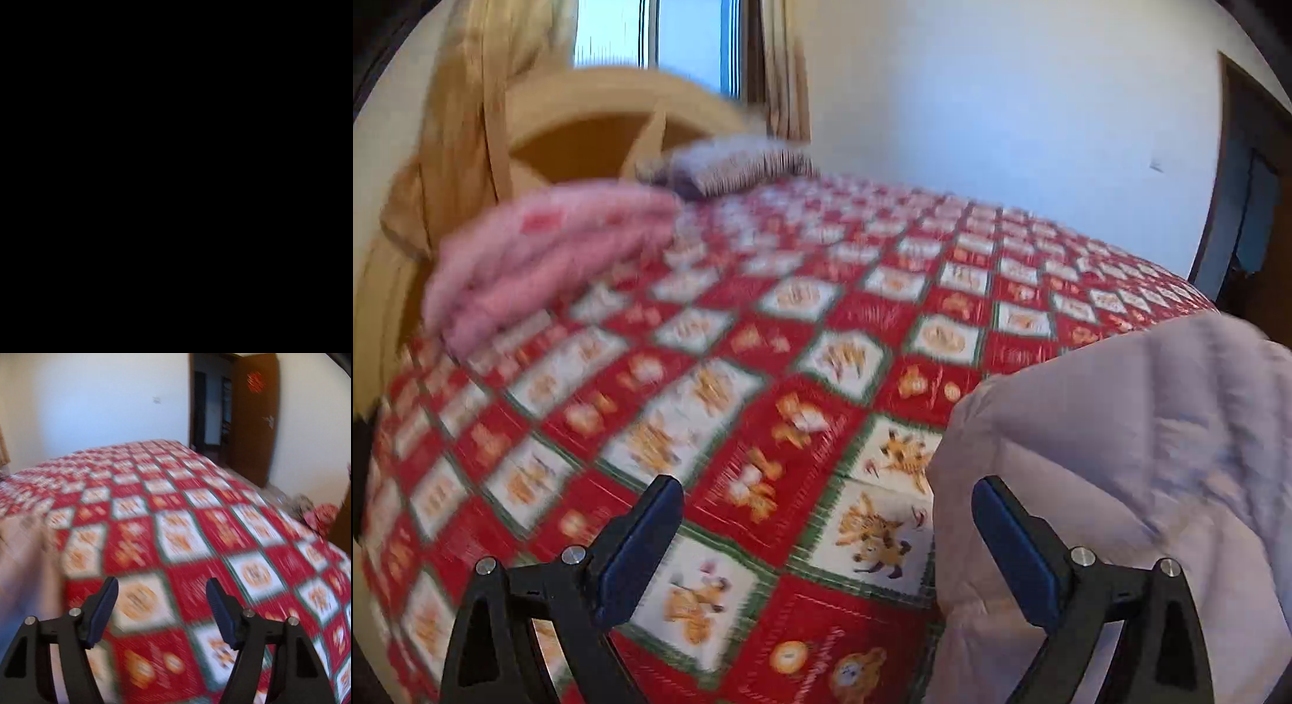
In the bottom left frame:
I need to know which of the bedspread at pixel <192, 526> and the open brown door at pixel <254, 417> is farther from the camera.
The open brown door

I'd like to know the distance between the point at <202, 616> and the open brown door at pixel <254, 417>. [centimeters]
Approx. 241.7 cm

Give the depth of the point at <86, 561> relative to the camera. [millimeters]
Approx. 258 mm

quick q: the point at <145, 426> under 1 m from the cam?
Nope

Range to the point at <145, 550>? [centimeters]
Approx. 28.3 cm

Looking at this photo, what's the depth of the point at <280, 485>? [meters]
Approx. 1.741 m

